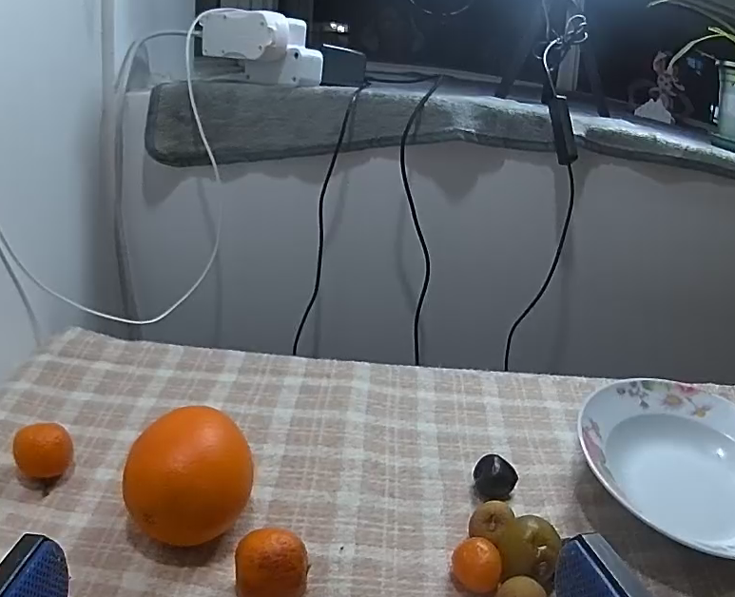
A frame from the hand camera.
Depth to the small mandarin at 41,452, please.
[A] 28.7 cm [B] 16.8 cm [C] 49.2 cm
A
Does the camera see the point at 548,214 at a greater distance than the tiny mandarin at 473,566?
[A] Yes [B] No
A
Is the point at 457,555 more in the foreground than the point at 161,262?
[A] No [B] Yes
B
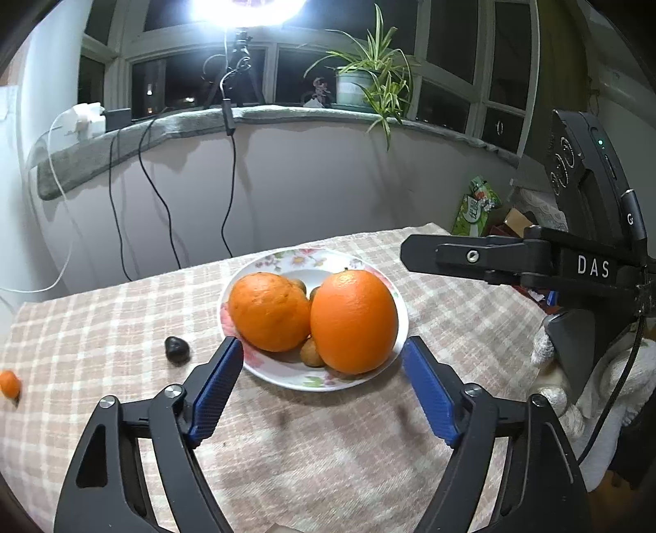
Depth to the point at 178,323, please.
[A] 7.0 cm [B] 42.9 cm [C] 12.8 cm [D] 23.5 cm
D
Does the camera see the point at 456,332 at a greater distance than the floral white plate at 281,372?
[A] Yes [B] No
A
Is the point at 222,174 more in the foreground than the point at 189,274?
[A] Yes [B] No
B
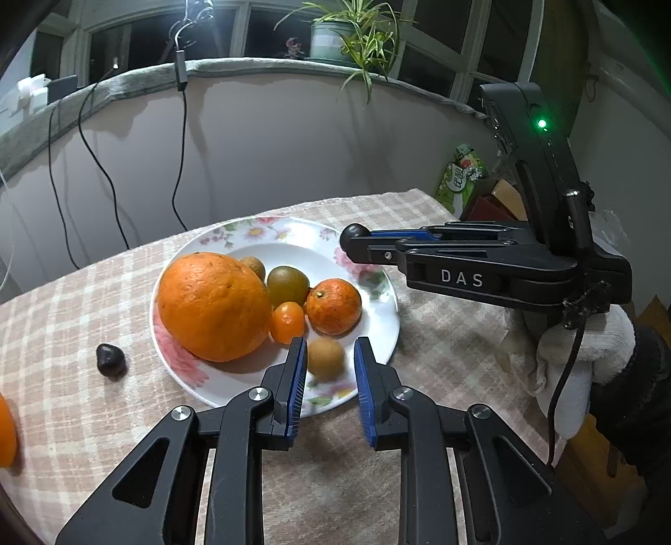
Depth to the kiwi at 289,285, please.
[A] 12.2 cm [B] 26.4 cm [C] 18.0 cm
C
Does the camera see the big orange at 214,305 at a greater distance than the tiny orange at 287,321?
[A] No [B] Yes
A
Is the point at 416,269 more in the foreground than the tangerine at 334,305?
[A] Yes [B] No
A
